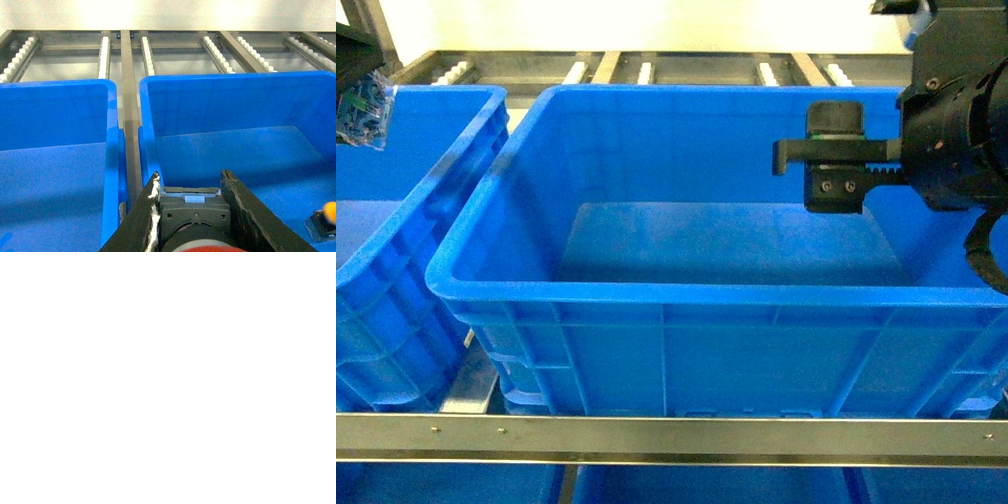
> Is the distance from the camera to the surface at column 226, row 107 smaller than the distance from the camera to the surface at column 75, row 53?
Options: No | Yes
Yes
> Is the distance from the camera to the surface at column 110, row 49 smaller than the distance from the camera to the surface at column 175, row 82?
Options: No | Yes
No
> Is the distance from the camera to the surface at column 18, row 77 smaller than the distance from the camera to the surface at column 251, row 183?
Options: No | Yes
No
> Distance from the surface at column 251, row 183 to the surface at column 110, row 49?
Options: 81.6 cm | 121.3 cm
81.6 cm
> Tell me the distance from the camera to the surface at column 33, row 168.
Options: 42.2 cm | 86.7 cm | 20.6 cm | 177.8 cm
42.2 cm
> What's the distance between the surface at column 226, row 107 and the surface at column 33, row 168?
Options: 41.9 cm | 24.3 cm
41.9 cm
